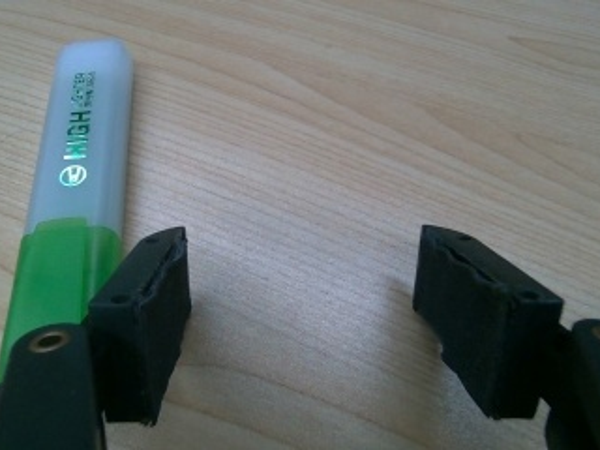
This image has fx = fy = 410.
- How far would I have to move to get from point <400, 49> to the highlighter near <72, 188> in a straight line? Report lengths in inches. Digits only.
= 5.2
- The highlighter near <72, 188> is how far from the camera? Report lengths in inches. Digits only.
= 4.1
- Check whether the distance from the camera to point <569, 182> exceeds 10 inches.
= No
